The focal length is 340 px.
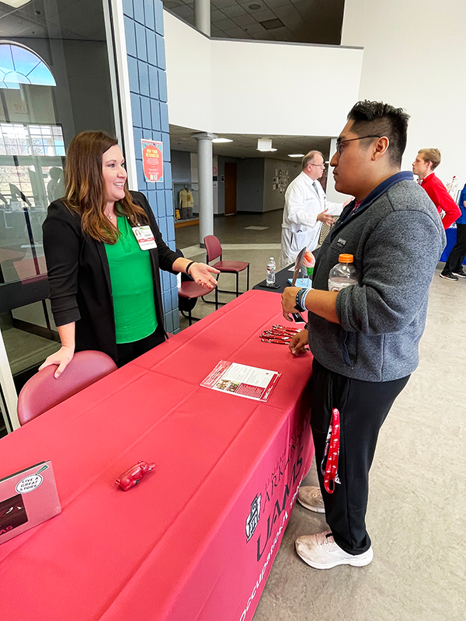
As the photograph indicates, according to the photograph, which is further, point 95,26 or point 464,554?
point 95,26

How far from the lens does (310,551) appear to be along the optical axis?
136 centimetres

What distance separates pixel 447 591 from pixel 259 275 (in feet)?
15.1

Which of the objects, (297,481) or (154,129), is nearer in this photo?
(297,481)

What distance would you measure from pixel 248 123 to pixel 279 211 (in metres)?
9.85

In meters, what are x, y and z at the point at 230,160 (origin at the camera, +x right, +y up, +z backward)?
(-0.11, 6.09, -13.86)

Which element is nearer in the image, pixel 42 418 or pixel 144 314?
pixel 42 418

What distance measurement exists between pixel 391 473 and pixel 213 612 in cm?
143

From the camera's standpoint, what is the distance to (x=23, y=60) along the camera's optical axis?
2.29 m

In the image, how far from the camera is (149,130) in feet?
8.41

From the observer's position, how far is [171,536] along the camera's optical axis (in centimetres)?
70

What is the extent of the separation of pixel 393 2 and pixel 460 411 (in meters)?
7.21

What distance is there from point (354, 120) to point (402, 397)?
7.08ft

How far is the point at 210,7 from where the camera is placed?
6.48 meters

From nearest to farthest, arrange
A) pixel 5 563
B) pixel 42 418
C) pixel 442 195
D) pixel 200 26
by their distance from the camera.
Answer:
1. pixel 5 563
2. pixel 42 418
3. pixel 442 195
4. pixel 200 26

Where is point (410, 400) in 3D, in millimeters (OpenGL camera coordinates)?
(1289, -651, -2482)

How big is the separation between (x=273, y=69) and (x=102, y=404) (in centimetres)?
725

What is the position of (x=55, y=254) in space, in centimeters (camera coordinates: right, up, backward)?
(-67, 21, -130)

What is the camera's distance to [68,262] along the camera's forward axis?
51.9 inches

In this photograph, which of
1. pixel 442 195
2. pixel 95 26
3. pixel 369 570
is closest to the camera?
pixel 369 570

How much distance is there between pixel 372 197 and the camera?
35.6 inches

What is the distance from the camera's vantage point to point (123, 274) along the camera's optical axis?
1.45m

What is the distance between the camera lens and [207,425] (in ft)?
3.33
